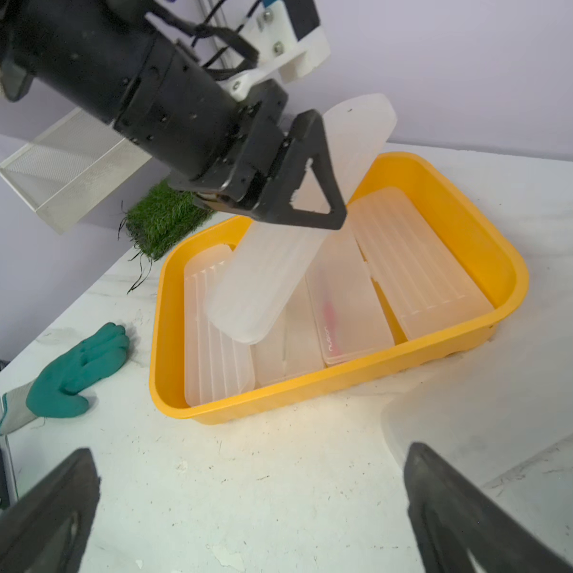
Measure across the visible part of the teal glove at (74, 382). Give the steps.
True size ≈ 22.9 cm
Edge pixels: (0, 434), (129, 344)
Size in the image = √((129 − 0)² + (434 − 344)²) = 157 px
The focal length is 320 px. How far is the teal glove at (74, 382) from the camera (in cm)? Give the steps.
Distance = focal length × true size / size in the image = 320 × 22.9 / 157 = 46.7 cm
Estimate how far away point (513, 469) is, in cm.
24.0
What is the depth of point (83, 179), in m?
0.469
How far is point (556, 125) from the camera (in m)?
0.391
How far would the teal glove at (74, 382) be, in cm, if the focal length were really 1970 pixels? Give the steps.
Distance = focal length × true size / size in the image = 1970 × 22.9 / 157 = 287.3 cm
